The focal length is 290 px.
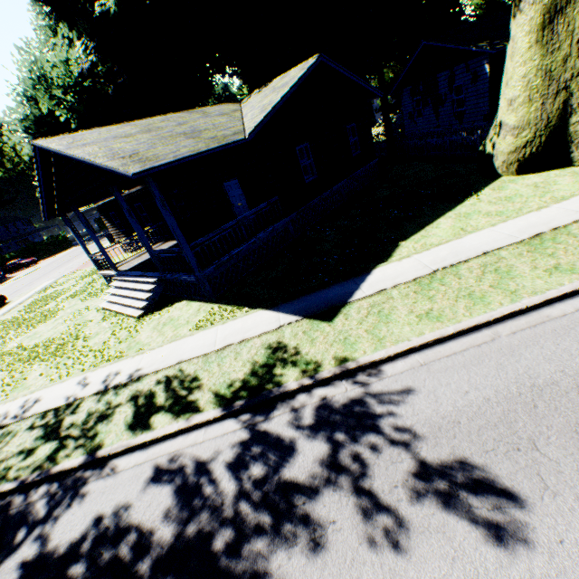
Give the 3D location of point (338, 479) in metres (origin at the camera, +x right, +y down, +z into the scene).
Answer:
(0.64, 2.47, 3.77)

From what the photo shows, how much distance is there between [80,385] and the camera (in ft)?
25.8

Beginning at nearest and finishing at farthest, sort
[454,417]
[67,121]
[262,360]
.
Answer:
[454,417] → [262,360] → [67,121]

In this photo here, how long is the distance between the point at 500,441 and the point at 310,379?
9.25ft

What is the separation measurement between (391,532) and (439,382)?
2204 millimetres

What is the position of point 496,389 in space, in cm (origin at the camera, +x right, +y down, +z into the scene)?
(294, 142, 412)

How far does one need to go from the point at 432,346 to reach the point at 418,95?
25.2 metres

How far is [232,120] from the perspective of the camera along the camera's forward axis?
12281 mm

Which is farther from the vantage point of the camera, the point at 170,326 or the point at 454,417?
the point at 170,326

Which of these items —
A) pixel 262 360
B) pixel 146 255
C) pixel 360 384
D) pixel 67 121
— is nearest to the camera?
pixel 360 384

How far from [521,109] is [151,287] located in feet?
49.2

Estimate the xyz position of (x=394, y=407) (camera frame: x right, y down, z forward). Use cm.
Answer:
(160, 179, 439)

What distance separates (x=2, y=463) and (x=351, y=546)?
7.38 metres

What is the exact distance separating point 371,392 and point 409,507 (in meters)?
1.69

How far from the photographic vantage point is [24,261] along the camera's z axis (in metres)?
45.3

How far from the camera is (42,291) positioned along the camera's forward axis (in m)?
22.8

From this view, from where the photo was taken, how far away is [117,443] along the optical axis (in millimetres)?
5488

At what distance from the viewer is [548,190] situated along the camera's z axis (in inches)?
358

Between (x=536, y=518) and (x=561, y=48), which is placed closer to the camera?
(x=536, y=518)

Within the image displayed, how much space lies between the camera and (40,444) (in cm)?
622

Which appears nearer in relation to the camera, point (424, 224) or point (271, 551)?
point (271, 551)

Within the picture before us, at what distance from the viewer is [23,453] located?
20.1ft

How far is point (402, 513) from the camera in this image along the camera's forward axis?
3238 millimetres
